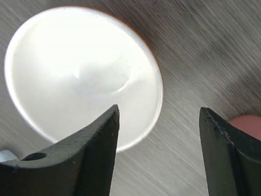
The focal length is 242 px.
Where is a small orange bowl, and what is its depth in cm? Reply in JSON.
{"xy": [83, 74], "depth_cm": 21.2}
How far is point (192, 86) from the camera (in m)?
0.227
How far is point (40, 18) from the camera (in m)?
0.160
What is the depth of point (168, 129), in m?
0.249
